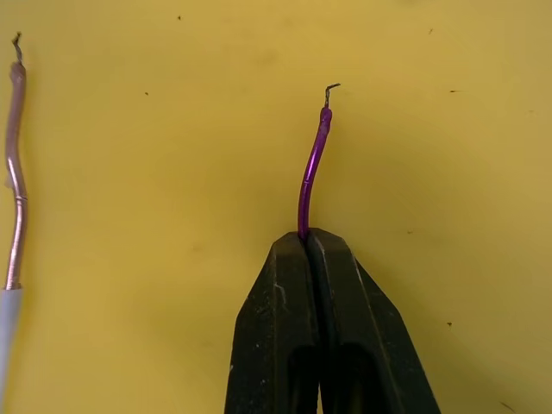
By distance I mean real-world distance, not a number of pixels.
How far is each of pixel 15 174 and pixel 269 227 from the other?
91 mm

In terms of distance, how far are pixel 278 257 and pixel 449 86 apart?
0.292ft

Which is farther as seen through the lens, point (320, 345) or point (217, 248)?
point (217, 248)

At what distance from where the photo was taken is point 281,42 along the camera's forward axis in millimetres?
121

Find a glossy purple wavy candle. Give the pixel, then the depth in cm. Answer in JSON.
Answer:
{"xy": [312, 169], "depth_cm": 10.6}

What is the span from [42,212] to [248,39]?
9.6cm

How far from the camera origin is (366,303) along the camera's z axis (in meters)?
0.07

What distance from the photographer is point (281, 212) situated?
0.361ft

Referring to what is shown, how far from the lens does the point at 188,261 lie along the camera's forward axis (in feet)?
0.37

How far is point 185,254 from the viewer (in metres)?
0.11

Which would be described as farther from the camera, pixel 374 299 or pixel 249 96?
pixel 249 96

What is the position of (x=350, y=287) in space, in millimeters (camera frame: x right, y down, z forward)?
(15, 17, 69)

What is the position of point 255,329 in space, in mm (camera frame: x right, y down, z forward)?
(-4, 23, 63)

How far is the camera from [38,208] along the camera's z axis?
11.9 cm

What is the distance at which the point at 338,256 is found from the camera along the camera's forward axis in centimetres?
7.8

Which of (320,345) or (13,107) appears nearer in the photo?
(320,345)

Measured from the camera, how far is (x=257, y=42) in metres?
0.12
